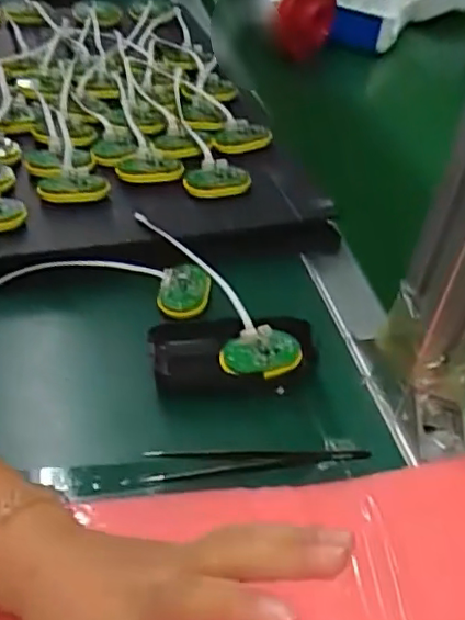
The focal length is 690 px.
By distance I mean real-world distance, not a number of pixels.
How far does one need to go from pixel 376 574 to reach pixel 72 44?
0.640m

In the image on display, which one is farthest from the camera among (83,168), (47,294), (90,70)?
(90,70)

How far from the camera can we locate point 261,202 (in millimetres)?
587

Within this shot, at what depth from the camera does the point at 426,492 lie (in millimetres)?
395

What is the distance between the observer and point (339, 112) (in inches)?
40.73

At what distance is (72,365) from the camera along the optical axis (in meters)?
0.506

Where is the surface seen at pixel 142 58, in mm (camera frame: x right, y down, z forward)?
(-93, -256, 729)

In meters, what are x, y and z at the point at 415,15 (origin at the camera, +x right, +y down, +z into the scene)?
(0.248, -0.400, 1.004)

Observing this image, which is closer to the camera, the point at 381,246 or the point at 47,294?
the point at 47,294

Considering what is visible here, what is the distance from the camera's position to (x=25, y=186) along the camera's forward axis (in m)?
0.562

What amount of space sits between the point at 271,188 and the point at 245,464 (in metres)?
0.280

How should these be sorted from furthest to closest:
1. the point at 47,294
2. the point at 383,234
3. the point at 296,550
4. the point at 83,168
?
1. the point at 383,234
2. the point at 83,168
3. the point at 47,294
4. the point at 296,550

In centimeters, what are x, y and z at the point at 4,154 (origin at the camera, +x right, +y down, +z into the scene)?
(-19.2, -13.1, 58.6)

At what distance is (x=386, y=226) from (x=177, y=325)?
77.6 cm

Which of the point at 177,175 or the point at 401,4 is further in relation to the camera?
the point at 401,4

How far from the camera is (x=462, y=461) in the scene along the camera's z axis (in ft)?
1.344

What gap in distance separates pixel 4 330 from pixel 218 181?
21.5cm

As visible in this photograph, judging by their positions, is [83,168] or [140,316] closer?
[140,316]

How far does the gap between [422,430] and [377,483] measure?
5.1cm

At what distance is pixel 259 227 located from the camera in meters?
0.551

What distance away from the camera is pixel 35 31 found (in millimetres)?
812

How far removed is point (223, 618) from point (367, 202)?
994 millimetres

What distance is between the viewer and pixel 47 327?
508mm
